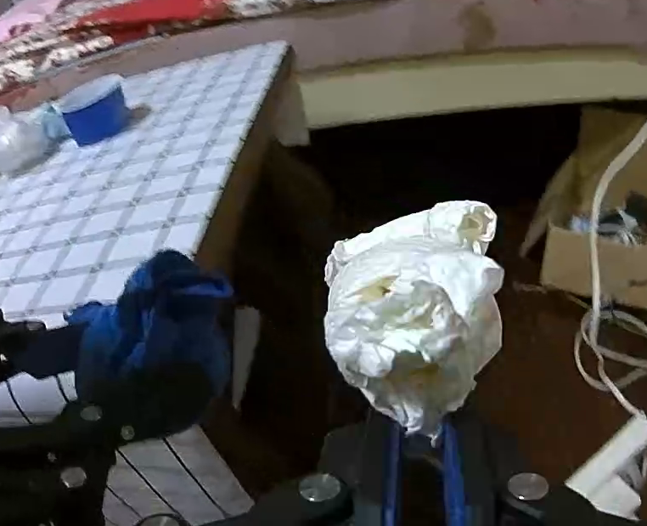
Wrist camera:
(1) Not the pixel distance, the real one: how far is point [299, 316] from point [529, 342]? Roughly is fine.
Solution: about 348 mm
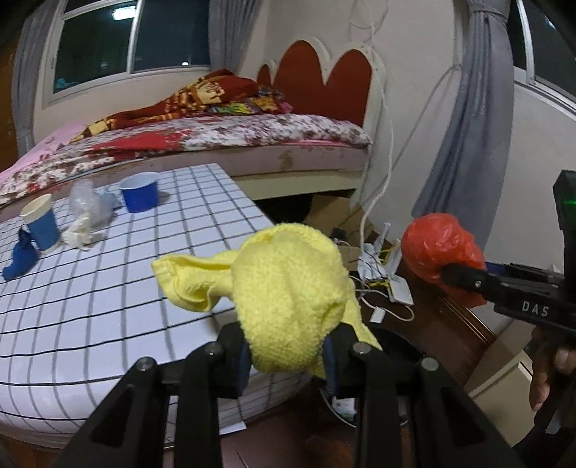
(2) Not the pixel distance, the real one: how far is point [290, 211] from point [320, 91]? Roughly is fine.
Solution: about 723 mm
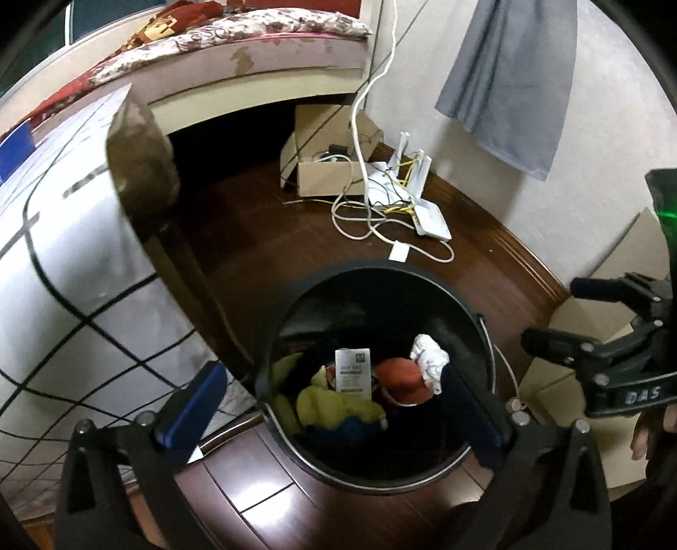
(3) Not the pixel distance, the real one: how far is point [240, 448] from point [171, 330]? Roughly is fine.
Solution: about 375 mm
